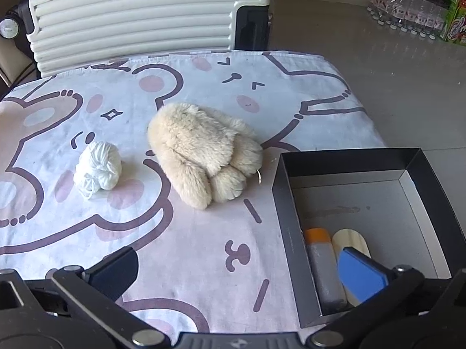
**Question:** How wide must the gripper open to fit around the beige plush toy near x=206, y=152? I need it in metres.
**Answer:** 0.113 metres

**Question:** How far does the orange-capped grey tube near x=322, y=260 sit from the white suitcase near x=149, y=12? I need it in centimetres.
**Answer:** 50.3 centimetres

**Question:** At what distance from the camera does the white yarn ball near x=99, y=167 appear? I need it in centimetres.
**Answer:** 34.4 centimetres

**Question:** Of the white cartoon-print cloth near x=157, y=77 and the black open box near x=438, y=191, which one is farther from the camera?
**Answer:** The white cartoon-print cloth

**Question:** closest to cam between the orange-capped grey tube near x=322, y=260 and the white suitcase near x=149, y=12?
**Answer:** The orange-capped grey tube

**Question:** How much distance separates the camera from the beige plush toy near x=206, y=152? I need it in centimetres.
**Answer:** 34.0 centimetres

